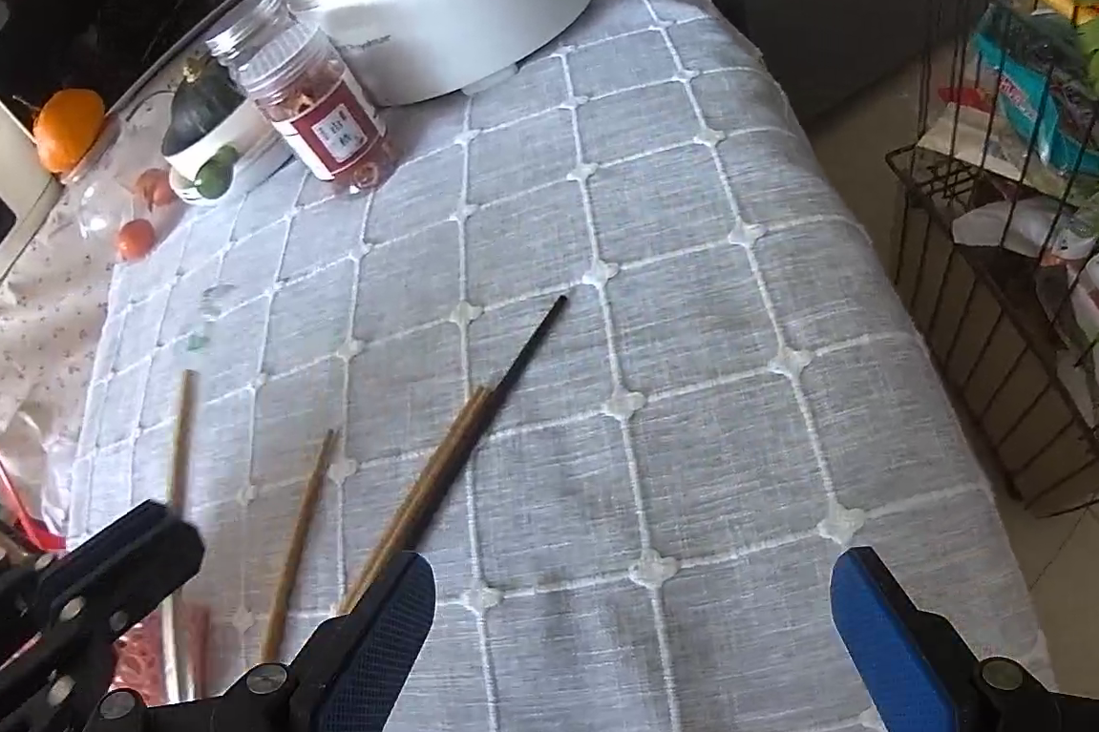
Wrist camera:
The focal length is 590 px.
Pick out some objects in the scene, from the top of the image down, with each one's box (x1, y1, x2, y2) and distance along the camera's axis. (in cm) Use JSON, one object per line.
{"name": "dark green squash", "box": [161, 55, 244, 157], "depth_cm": 32.7}
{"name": "white bowl", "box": [169, 130, 293, 207], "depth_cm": 36.5}
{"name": "red tomato", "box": [133, 168, 178, 210], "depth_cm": 41.1}
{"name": "wooden chopstick", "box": [340, 294, 568, 614], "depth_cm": 24.3}

